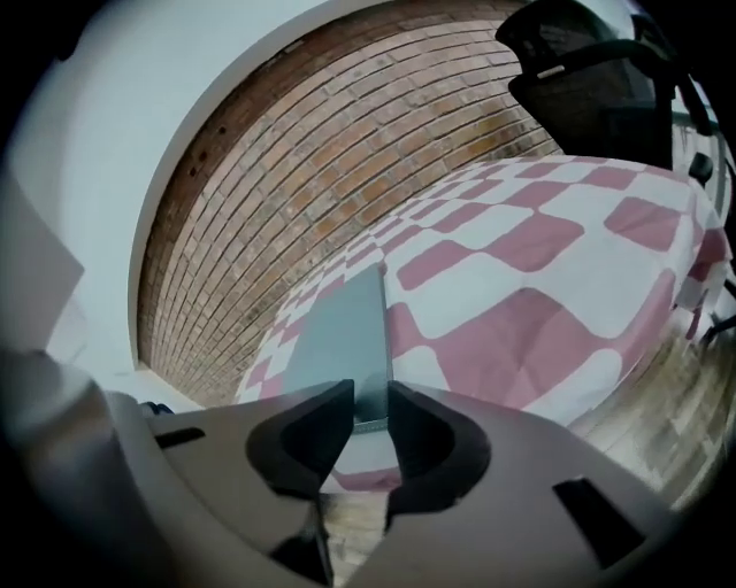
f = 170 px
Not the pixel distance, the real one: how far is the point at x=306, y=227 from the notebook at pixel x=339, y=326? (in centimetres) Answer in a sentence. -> The real-world distance between the point at x=306, y=227 and the notebook at pixel x=339, y=326 is approximately 49.0 cm.
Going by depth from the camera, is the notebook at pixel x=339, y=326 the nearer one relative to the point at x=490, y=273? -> Nope
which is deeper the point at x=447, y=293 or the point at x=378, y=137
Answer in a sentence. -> Comparing how far the point at x=447, y=293 and the point at x=378, y=137 are from the camera, the farther is the point at x=378, y=137.
